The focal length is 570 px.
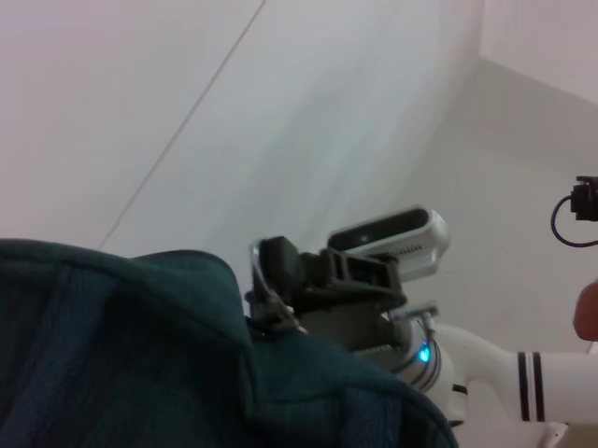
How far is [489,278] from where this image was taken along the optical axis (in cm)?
155.0

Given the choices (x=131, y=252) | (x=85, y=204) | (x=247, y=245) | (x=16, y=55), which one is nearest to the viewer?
(x=16, y=55)

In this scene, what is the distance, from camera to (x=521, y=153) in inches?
62.50

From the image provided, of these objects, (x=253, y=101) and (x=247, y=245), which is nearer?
(x=253, y=101)

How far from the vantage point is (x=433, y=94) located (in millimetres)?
1373

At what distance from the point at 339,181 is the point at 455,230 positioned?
575 mm

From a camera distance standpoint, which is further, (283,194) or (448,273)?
(448,273)

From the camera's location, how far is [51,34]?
1.482ft

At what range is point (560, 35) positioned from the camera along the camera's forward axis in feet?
4.764

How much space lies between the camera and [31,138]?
484 millimetres

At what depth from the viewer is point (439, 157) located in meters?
1.612

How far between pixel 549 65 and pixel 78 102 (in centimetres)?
139.5

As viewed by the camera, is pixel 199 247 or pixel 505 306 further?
pixel 505 306

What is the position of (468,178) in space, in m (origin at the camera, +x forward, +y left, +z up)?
(1.594, -0.489, 0.133)

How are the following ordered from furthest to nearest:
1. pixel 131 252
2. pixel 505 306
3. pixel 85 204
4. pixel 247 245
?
pixel 505 306, pixel 247 245, pixel 131 252, pixel 85 204

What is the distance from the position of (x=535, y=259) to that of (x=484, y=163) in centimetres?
29.3

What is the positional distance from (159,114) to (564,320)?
4.284 ft

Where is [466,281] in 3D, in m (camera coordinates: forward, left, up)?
(1.555, -0.472, -0.150)

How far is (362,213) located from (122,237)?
817mm

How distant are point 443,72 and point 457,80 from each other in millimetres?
158

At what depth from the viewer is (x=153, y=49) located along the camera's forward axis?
0.547 metres

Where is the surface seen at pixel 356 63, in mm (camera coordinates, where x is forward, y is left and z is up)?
(929, -103, 265)

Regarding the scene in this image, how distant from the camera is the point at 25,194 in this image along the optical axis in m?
0.509
